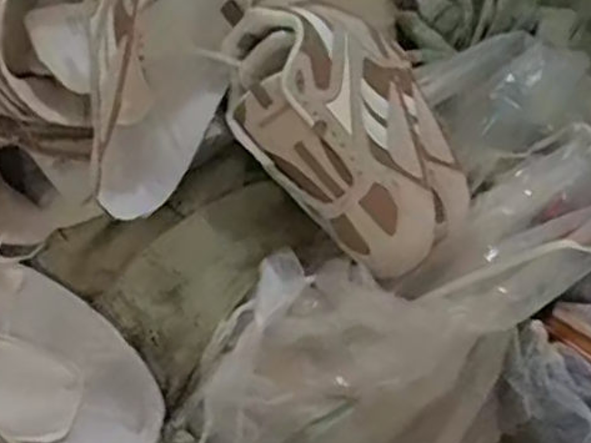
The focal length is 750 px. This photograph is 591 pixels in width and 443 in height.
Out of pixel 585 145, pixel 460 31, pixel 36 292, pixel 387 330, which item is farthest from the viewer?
pixel 460 31

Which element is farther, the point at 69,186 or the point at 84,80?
the point at 69,186

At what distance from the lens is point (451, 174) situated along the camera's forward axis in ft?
2.336

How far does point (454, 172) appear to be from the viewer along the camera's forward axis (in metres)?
0.714

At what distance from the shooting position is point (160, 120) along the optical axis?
67.8 centimetres

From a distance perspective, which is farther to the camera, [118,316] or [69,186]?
[69,186]

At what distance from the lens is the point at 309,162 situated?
0.668 metres

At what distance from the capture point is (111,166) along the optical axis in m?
0.671

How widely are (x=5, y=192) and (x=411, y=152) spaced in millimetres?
421

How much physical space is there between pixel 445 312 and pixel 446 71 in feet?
1.170

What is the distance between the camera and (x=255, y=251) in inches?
28.04

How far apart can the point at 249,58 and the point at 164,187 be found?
0.455 ft

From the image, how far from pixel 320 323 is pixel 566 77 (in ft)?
1.459

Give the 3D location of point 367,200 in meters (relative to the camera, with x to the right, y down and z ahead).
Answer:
(0.066, -0.019, 0.675)

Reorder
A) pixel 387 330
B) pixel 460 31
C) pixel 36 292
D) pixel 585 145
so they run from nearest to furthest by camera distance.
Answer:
pixel 387 330 → pixel 36 292 → pixel 585 145 → pixel 460 31

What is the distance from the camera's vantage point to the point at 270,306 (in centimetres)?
65.4

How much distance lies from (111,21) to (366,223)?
10.90 inches

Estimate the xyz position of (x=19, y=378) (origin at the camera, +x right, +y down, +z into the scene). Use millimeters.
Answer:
(-247, 141, 673)

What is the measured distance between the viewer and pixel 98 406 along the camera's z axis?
0.677 m

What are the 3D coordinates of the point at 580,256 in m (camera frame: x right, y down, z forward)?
(0.252, 0.031, 0.653)

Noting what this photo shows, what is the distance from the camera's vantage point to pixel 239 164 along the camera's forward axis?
712mm

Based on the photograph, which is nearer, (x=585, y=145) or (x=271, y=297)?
(x=271, y=297)

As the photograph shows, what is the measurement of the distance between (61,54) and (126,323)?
24.9cm
